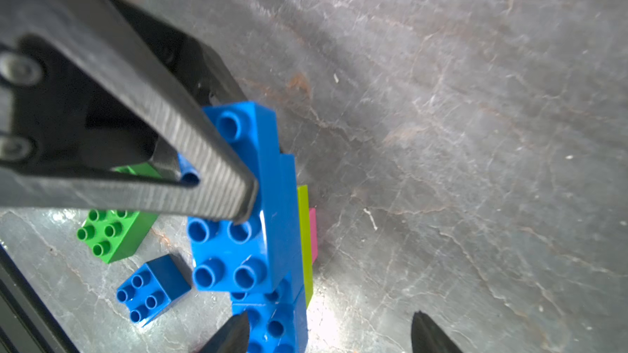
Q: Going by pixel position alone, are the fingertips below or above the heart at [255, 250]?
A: below
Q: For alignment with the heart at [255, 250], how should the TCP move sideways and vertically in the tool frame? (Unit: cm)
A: left 2.8 cm, up 3.2 cm
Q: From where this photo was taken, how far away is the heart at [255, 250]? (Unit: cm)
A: 8.5 cm
